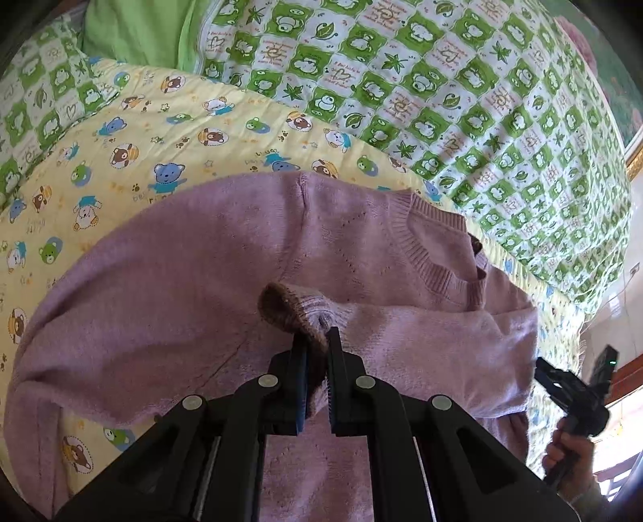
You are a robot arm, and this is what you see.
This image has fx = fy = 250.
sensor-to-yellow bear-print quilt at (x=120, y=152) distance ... 16.2 centimeters
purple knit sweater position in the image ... (x=181, y=281)
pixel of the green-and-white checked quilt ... (x=442, y=80)
